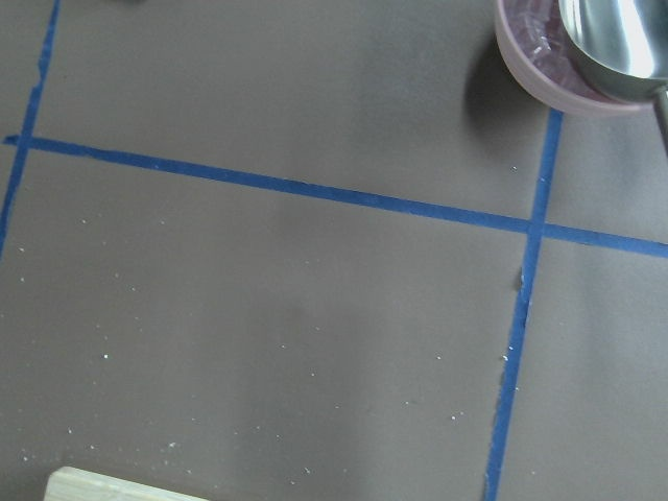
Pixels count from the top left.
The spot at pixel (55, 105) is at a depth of 38.4 centimetres.
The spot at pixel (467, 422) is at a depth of 33.9 centimetres.
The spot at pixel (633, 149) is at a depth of 34.5 centimetres.
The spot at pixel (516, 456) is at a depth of 33.4 centimetres.
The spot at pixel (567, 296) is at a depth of 34.0 centimetres.
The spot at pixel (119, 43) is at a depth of 38.4 centimetres.
